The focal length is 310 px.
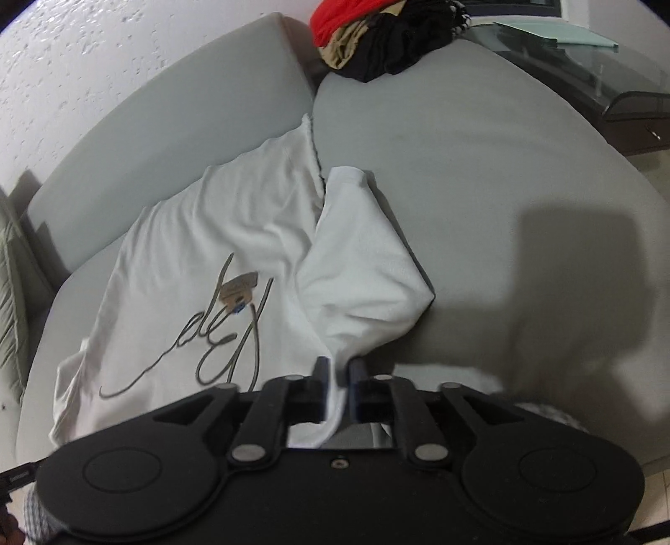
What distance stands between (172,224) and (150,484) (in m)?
0.497

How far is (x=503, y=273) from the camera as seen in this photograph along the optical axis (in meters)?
0.179

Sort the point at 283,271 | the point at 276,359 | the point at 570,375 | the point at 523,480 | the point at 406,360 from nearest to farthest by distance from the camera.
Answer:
the point at 523,480
the point at 570,375
the point at 406,360
the point at 276,359
the point at 283,271

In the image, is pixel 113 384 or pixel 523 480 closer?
pixel 523 480

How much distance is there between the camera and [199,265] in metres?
0.351

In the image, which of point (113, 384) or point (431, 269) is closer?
point (431, 269)

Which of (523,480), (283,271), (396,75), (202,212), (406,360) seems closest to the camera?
(523,480)

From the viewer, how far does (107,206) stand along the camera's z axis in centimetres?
53.7

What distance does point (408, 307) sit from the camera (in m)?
0.189

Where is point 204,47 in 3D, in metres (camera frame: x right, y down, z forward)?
(-0.260, -0.460, 0.405)

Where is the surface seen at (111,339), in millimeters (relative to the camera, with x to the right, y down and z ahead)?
(-321, 62, 343)

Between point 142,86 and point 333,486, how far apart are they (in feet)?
2.340

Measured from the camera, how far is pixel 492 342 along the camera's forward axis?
0.165m

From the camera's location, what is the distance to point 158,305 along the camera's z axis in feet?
1.110

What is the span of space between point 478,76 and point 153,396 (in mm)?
485

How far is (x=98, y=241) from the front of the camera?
573 mm

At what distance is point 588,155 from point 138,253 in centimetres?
61.1

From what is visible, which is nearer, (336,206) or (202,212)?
(336,206)

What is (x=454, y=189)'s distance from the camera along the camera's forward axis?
0.747 ft

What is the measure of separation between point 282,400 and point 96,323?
45.7 centimetres

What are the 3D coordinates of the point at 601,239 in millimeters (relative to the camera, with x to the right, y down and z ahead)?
(165, -35, 149)

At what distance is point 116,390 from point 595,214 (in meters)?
0.483

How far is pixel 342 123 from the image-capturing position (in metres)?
0.385
